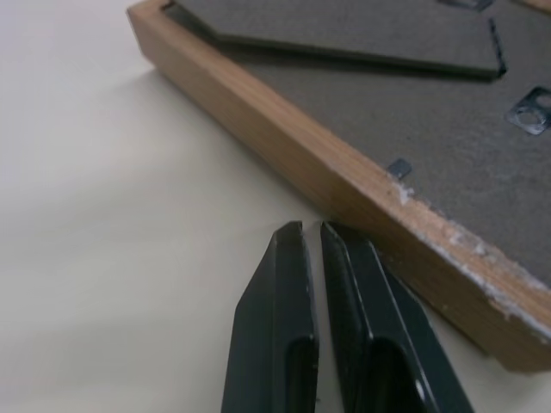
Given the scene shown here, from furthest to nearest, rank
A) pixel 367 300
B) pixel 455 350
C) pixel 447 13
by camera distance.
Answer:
pixel 447 13 > pixel 455 350 > pixel 367 300

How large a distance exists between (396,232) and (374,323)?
2.7cm

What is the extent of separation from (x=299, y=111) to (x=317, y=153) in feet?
0.050

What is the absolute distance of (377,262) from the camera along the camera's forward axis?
74 millimetres

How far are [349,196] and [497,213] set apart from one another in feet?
0.120

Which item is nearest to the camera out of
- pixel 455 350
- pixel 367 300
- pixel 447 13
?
pixel 367 300

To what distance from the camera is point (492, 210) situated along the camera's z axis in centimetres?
8.3

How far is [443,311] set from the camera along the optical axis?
8.2 cm

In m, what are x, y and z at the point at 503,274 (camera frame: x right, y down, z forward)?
(0.047, 0.014, 0.069)

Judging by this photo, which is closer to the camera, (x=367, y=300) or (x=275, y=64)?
(x=367, y=300)

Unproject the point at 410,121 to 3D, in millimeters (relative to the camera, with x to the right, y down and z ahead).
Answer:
(40, -25, 99)

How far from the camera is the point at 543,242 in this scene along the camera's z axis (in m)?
0.077

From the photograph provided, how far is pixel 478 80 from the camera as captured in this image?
0.109 meters

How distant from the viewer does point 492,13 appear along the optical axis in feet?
0.422

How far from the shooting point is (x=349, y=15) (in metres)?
0.115

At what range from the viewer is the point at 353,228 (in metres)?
0.091

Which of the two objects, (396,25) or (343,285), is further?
(396,25)

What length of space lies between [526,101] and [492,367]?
3.13 inches

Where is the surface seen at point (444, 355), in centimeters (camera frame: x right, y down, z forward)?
(2.9, 2.5, 5.7)

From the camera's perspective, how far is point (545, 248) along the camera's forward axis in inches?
3.01

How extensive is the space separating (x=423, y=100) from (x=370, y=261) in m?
0.059

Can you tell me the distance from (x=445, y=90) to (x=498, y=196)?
4.0cm

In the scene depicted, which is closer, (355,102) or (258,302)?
(258,302)
